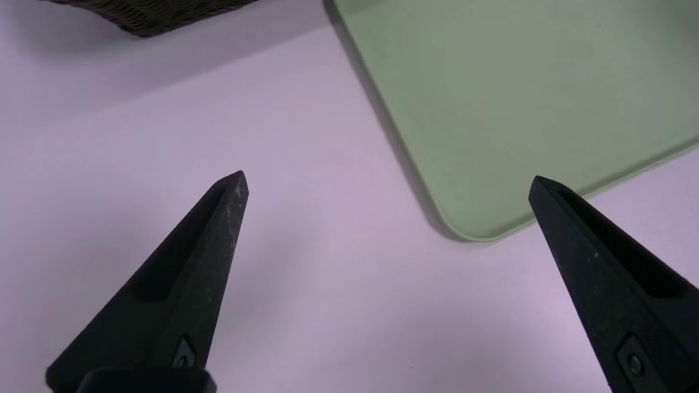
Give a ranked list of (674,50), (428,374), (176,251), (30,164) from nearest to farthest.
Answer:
(176,251), (428,374), (30,164), (674,50)

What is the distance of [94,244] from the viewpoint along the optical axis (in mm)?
289

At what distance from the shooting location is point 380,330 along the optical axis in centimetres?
27.5

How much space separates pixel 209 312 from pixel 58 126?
0.310 meters

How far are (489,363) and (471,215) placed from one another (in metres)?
0.108

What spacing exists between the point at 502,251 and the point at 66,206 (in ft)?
1.104

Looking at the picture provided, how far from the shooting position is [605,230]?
93mm

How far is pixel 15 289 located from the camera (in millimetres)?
281

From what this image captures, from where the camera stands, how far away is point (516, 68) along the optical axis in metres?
0.322

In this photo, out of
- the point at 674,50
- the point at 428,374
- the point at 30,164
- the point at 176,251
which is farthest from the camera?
the point at 674,50

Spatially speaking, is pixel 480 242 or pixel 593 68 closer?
pixel 480 242

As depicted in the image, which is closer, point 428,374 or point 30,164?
point 428,374

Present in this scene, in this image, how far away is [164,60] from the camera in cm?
32.7

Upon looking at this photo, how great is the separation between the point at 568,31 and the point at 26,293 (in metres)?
0.484

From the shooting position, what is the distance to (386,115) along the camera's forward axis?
31.5 cm

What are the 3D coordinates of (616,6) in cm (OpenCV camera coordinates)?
(24.1, -17.2, 33.7)

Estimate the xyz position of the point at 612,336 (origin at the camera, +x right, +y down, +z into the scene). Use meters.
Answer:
(0.059, 0.031, 0.083)

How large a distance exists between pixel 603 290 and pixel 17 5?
47.0cm

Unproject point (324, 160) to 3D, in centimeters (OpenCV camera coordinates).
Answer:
(-1.9, -2.9, 30.6)

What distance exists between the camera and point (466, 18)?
33.4cm

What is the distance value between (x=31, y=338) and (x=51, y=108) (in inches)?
7.07

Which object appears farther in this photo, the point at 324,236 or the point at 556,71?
the point at 556,71

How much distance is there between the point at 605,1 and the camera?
33.8 centimetres
